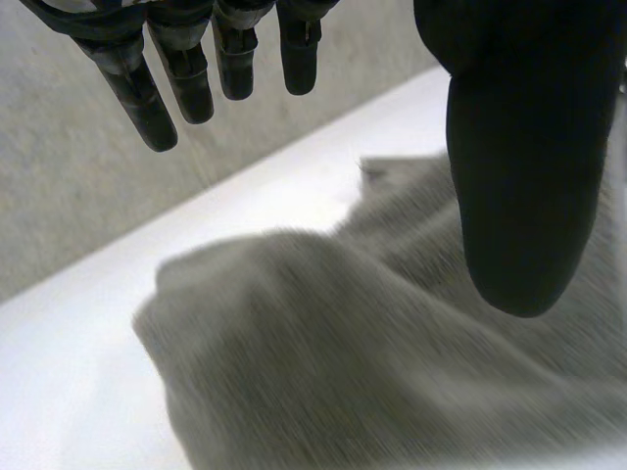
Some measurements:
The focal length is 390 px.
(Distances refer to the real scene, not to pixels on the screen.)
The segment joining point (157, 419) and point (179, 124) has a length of 56.9 centimetres.
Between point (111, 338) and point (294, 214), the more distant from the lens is point (294, 214).
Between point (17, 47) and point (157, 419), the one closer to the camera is point (157, 419).
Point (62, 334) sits 45.7 centimetres from the camera.
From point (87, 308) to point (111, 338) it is 12.1 centimetres.
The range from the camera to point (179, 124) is 71.4 centimetres.
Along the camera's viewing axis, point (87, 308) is 49.4 centimetres out.
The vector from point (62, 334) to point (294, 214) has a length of 31.6 centimetres.
